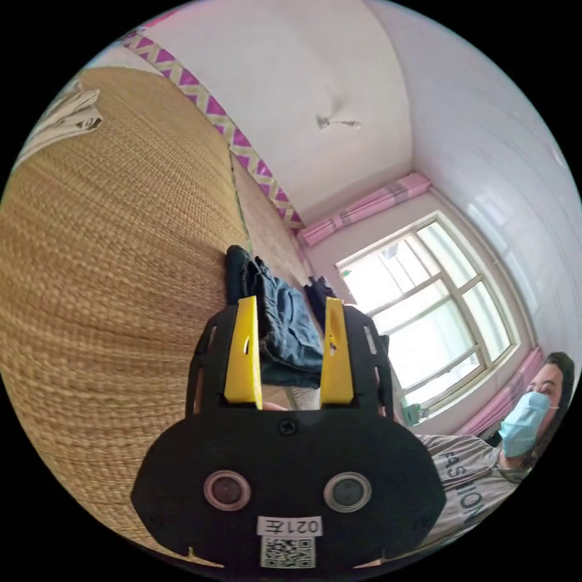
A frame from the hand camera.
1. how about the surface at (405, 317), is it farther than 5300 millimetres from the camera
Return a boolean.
false
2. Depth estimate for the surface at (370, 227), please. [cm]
around 257.0 centimetres
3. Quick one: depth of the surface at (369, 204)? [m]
around 2.437 metres
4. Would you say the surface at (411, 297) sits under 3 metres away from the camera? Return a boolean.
true
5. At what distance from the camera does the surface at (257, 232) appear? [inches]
around 32.1 inches
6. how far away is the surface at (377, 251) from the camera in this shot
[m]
around 2.561 metres
